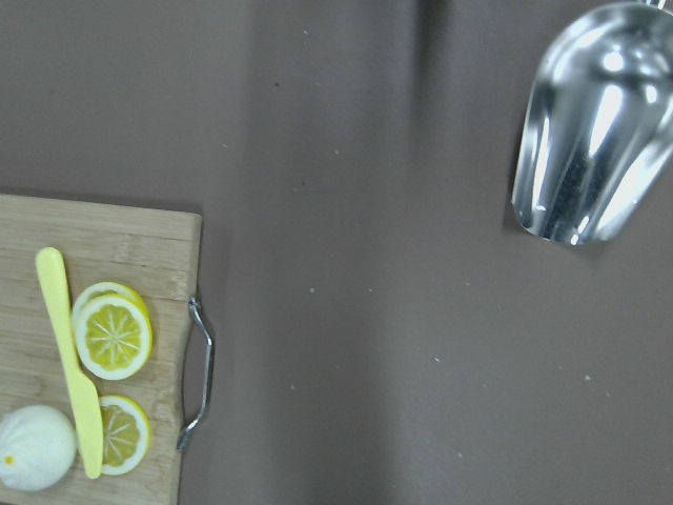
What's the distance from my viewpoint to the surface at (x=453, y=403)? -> 35.0 cm
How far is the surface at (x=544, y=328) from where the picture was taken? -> 34.2 cm
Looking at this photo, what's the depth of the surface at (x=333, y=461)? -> 36.1 cm
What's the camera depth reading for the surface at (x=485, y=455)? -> 34.8 cm
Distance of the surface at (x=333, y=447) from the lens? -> 36.1 cm
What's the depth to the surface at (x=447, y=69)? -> 34.9 cm
